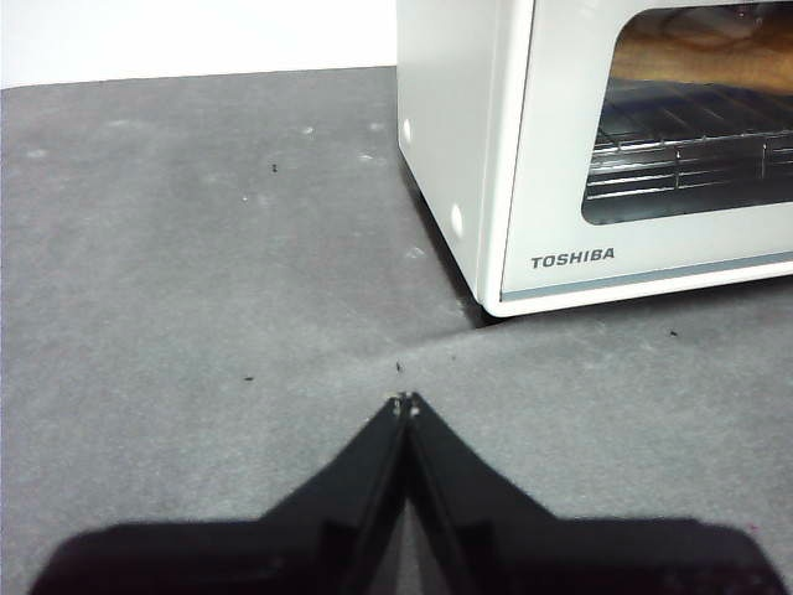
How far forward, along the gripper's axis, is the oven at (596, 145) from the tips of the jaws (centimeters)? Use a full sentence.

Along the gripper's pointing direction, the oven at (596, 145) lies ahead of the fingertips by 14.3 cm.

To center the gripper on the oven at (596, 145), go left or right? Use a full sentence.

The side of the gripper that the oven at (596, 145) is on is the right.

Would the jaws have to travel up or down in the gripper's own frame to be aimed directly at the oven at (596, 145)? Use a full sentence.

In the gripper frame, the vertical direction toward the oven at (596, 145) is up.

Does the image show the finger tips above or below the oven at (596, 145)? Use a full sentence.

The finger tips appear below the oven at (596, 145) in the image.

